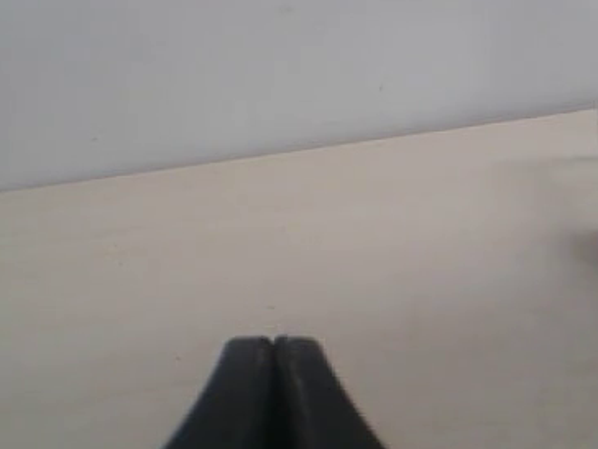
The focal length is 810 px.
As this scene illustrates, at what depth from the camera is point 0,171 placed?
0.675m

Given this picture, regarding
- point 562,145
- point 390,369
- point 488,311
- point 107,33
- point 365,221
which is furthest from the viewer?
point 562,145

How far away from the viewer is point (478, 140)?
2.312ft

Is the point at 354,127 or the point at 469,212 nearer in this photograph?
the point at 469,212

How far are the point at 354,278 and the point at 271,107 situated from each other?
226mm

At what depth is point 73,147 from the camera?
67.7 centimetres

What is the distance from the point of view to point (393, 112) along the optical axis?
2.368 feet

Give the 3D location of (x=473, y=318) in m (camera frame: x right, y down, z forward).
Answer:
(0.102, 0.054, 0.482)

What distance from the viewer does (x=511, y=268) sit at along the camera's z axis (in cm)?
52.5

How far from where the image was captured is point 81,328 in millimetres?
497

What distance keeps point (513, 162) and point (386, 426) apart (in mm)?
321

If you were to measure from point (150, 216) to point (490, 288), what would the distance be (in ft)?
0.857

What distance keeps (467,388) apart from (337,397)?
34.7 centimetres

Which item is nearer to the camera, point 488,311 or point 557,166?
point 488,311

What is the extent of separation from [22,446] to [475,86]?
0.492 m

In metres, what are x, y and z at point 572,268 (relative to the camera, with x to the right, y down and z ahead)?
(0.172, 0.027, 0.521)

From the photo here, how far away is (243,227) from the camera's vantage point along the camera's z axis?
59.2 centimetres

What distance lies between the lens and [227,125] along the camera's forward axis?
2.281 ft

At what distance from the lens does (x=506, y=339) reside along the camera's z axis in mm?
464

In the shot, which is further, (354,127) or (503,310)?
(354,127)

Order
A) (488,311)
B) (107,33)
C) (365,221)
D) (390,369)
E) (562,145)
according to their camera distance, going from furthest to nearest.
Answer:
(562,145) → (107,33) → (365,221) → (488,311) → (390,369)

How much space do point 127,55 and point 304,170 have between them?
0.567ft

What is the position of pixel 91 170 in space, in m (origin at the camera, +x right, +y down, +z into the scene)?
(-0.179, -0.047, 0.691)
